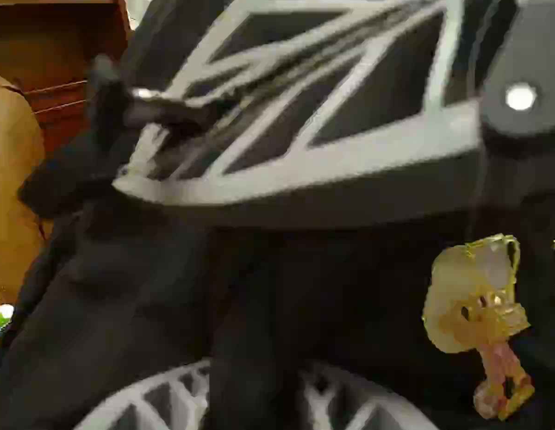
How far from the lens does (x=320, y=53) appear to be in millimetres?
67

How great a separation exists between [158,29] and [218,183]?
2.84 inches

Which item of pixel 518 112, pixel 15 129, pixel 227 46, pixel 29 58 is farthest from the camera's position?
pixel 29 58

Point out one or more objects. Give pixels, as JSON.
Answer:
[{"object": "yellow cartoon charm", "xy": [479, 314]}, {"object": "black fabric backpack", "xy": [155, 293]}]

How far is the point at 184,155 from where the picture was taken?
3.02 inches

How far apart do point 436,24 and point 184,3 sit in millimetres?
78

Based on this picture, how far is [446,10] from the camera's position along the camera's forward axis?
0.06 m

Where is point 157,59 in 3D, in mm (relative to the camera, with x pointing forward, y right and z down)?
(118, -32, -42)

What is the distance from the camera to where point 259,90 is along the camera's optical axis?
0.07m

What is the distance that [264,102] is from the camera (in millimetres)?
70

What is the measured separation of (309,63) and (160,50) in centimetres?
6.5

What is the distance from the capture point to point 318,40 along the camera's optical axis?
67 mm

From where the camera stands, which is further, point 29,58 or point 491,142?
point 29,58

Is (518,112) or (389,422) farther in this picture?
(389,422)

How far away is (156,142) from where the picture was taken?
83mm

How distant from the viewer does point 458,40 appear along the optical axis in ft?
0.20

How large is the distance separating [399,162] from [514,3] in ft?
0.09

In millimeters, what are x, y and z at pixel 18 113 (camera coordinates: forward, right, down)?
(724, -437, -175)
